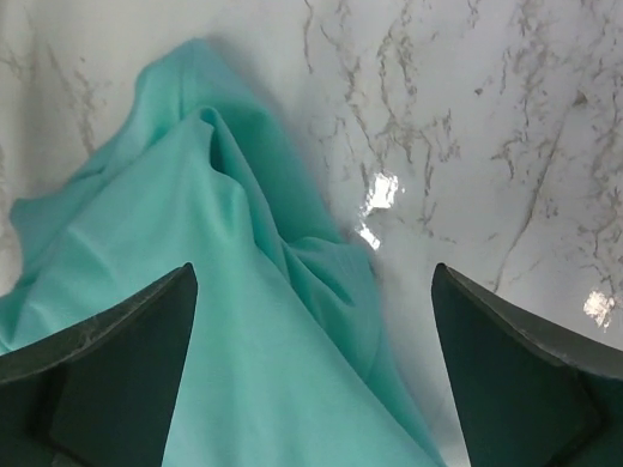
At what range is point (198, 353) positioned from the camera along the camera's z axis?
210mm

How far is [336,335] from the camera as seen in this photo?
0.650 feet

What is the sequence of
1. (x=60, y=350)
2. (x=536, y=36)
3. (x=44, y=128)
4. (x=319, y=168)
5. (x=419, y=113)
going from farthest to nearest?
(x=44, y=128) > (x=319, y=168) > (x=419, y=113) > (x=536, y=36) > (x=60, y=350)

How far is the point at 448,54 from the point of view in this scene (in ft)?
0.614

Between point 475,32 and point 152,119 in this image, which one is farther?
point 152,119

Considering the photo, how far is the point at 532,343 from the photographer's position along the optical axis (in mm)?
87

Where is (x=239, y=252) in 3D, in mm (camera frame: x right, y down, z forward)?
(-29, 7, 188)

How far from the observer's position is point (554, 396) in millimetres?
74

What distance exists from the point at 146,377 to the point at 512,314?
0.083m

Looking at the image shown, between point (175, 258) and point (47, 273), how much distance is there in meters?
0.085

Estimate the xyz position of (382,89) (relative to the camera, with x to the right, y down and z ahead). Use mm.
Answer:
(31, -63, 202)

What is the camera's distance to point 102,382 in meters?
0.088

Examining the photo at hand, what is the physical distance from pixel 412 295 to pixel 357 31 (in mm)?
119

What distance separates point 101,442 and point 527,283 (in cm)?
16.1

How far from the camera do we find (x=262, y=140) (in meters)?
0.213

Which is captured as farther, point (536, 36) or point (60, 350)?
point (536, 36)

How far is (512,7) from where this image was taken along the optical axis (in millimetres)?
174

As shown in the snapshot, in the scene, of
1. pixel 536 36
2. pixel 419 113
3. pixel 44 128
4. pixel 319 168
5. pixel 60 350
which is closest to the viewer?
pixel 60 350

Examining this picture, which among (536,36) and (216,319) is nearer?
(536,36)

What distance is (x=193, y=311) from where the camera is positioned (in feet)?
0.487

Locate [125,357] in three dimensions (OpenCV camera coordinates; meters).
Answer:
(-0.038, 0.025, 0.097)

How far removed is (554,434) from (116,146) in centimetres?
23.5
